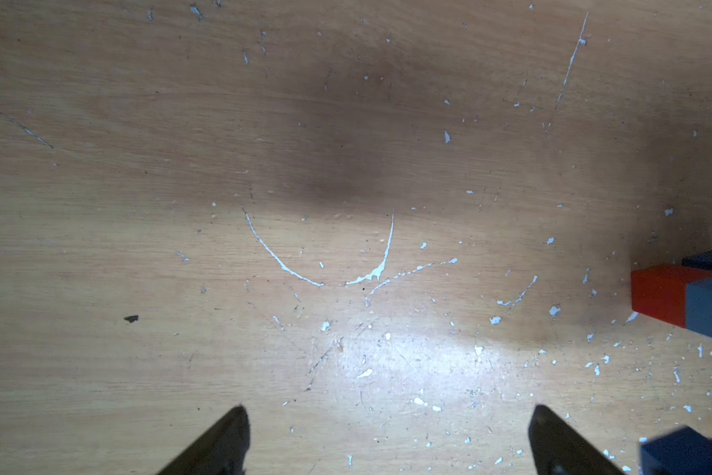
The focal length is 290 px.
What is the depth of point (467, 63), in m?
0.191
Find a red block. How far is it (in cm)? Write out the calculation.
Location: (657, 283)
Edge pixels: (666, 322), (676, 265)
Apparent size = √((676 - 666)² + (322 - 265)²) = 58 px
Actual size ≈ 4.4 cm
Distance from the camera = focal length × actual size / apparent size = 290 × 4.4 / 58 = 22.0 cm
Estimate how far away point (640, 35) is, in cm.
20.4
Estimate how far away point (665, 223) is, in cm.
23.1
